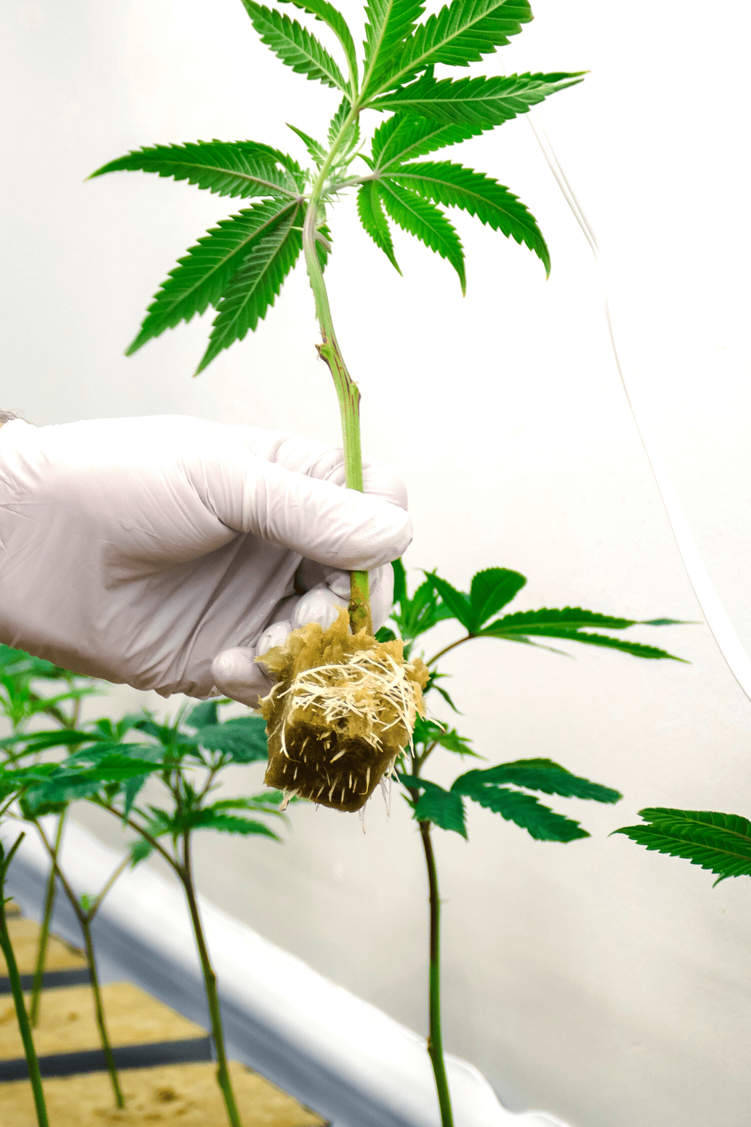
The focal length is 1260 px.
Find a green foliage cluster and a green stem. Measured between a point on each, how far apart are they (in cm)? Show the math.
Green foliage cluster: pixel (435, 735), depth ≈ 47.9 cm
Green stem: pixel (339, 372), depth ≈ 30.6 cm
Difference across the image ≈ 11.6 cm
Depth difference = 47.9 − 30.6 = 17.3 cm
Distance = √(difference across the image² + depth difference²) = √(11.6² + 17.3²) = 20.8 cm
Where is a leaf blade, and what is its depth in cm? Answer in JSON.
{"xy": [476, 98], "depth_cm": 30.6}
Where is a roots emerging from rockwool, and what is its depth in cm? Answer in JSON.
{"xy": [339, 714], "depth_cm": 29.7}
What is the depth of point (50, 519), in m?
0.382
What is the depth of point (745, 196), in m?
0.496
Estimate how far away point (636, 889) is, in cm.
56.0
